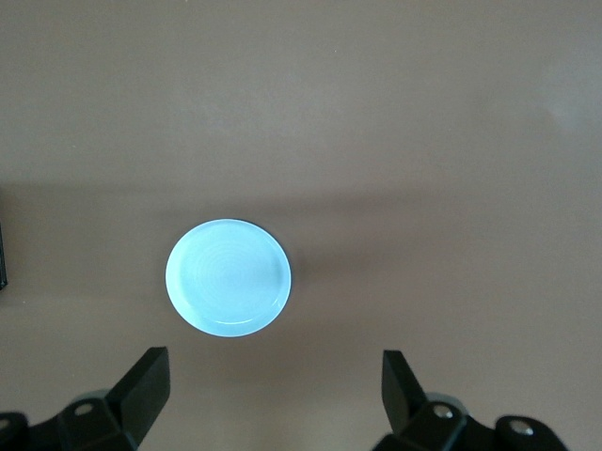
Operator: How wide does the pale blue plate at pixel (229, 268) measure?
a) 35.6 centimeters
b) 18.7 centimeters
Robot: b
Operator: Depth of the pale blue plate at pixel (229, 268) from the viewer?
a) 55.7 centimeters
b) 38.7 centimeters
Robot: a
